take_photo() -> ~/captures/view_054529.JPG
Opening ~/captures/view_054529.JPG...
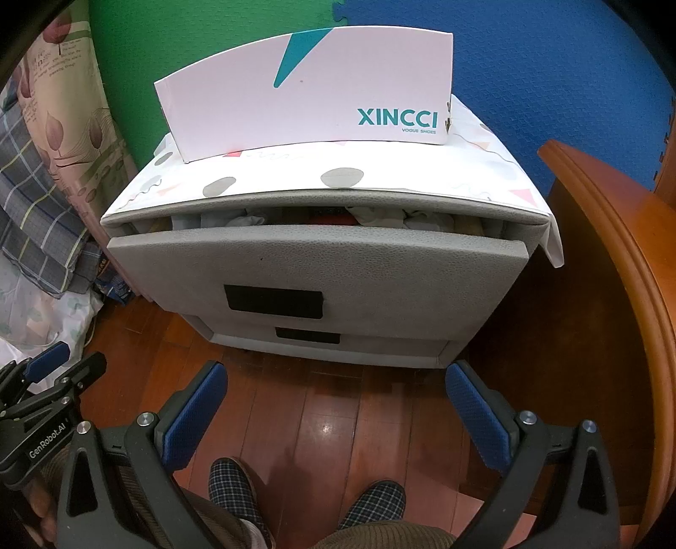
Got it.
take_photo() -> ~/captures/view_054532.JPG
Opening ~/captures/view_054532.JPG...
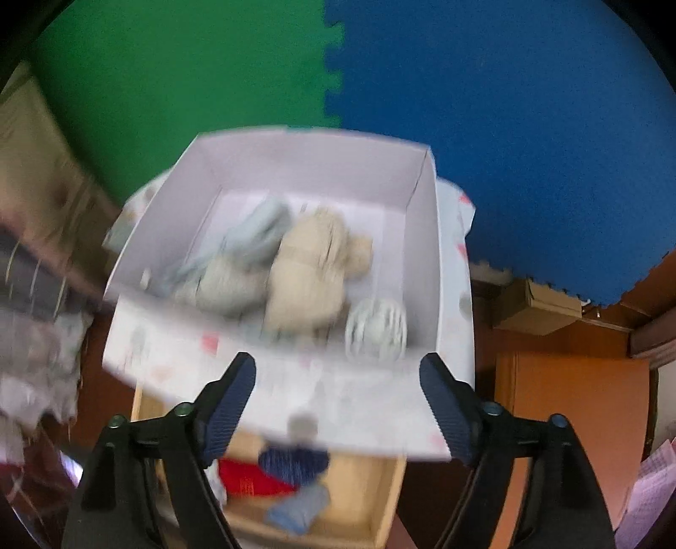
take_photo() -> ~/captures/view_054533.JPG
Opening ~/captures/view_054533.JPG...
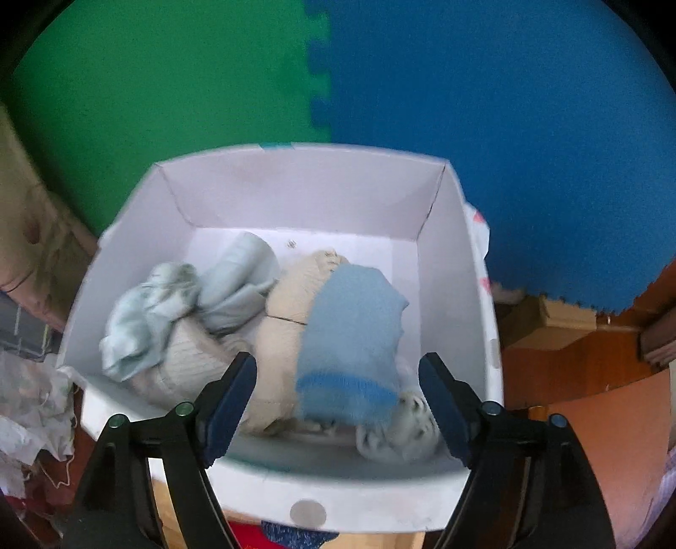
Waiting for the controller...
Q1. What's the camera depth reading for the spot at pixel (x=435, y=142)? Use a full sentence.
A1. Relative to the camera, the spot at pixel (x=435, y=142) sits at a depth of 26.5 centimetres.

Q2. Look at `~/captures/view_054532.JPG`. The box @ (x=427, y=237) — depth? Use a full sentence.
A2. The distance from the camera to the box @ (x=427, y=237) is 23.2 centimetres.

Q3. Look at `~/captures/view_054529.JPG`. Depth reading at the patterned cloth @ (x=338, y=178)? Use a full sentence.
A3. The patterned cloth @ (x=338, y=178) appears at a camera distance of 18.4 centimetres.

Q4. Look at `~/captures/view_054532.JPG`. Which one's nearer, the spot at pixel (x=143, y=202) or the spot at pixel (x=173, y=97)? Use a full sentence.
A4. From the camera's viewpoint, the closer of the spot at pixel (x=143, y=202) and the spot at pixel (x=173, y=97) is the spot at pixel (x=173, y=97).

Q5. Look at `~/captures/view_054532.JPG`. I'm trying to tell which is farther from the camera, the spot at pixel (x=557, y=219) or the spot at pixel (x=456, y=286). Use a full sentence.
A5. Of the spot at pixel (x=557, y=219) and the spot at pixel (x=456, y=286), the more distant from the viewpoint is the spot at pixel (x=557, y=219).

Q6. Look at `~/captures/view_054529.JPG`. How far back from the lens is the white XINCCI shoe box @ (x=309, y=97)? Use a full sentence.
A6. The depth of the white XINCCI shoe box @ (x=309, y=97) is 19.1 centimetres.

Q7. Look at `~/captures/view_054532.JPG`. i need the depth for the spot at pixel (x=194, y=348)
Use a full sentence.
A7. Measured from the camera, the spot at pixel (x=194, y=348) is 25.6 centimetres away.

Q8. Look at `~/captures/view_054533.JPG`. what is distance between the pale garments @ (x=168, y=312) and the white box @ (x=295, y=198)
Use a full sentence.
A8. Between the pale garments @ (x=168, y=312) and the white box @ (x=295, y=198), the distance is 16.2 centimetres.

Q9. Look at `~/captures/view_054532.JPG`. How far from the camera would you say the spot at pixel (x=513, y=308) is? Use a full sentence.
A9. The estimated depth of the spot at pixel (x=513, y=308) from the camera is 63.9 centimetres.

